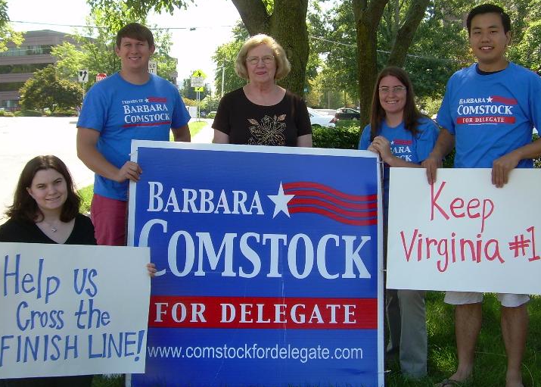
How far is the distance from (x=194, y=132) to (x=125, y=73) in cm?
2252

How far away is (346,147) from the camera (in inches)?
453

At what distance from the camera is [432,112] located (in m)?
52.7

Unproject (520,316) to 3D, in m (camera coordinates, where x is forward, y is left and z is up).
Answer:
(2.95, -1.29, -0.64)

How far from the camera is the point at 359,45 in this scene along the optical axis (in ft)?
24.9

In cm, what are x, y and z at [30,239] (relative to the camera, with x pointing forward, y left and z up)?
(265, 113, -22)

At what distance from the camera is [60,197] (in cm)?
269

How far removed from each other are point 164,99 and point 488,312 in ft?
9.78

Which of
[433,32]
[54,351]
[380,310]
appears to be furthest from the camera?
[433,32]

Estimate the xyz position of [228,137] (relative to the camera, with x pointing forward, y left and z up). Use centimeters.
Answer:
(337, 25, 33)

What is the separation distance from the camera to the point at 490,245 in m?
2.91

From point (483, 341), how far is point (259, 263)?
1.81 meters

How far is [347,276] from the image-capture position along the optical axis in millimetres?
3041

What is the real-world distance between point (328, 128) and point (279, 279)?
10066mm

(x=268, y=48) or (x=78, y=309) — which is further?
(x=268, y=48)

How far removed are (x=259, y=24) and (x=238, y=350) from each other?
4.17 meters

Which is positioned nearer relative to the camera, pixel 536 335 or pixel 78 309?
pixel 78 309

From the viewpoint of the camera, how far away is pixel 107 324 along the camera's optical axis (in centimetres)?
267

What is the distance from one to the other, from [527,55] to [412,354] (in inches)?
1148

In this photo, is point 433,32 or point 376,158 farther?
point 433,32

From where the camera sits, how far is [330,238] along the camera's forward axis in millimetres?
3054

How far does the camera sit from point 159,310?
116 inches

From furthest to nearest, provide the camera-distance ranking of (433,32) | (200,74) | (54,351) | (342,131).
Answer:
(433,32) > (200,74) > (342,131) > (54,351)
